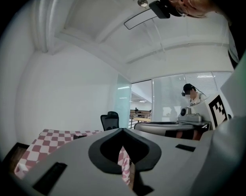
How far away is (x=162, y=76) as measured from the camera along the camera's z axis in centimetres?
180.7

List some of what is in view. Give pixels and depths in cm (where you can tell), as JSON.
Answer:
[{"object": "cloth", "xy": [47, 140]}, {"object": "chair", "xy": [110, 120], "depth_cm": 134.5}]

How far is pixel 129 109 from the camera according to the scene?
2442 millimetres

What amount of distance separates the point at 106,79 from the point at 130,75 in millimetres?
1317

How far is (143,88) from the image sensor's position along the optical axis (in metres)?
2.85

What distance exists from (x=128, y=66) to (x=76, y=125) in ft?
10.19

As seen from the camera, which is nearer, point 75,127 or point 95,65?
point 75,127

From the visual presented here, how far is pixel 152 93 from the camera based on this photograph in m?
1.96

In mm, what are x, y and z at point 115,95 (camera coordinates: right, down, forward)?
(-261, -64, 1908)

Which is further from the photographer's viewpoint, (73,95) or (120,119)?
(120,119)

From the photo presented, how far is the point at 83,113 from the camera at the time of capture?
3.862ft

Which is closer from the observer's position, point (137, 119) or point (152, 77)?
point (152, 77)

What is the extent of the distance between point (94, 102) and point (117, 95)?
0.80 metres

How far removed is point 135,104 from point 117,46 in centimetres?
339.1

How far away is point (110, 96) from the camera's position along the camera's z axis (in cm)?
180.2

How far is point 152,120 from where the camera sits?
1769mm

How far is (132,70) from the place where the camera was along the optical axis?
262.8 centimetres

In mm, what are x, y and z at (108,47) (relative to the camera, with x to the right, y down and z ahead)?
(-545, -2003, 1920)
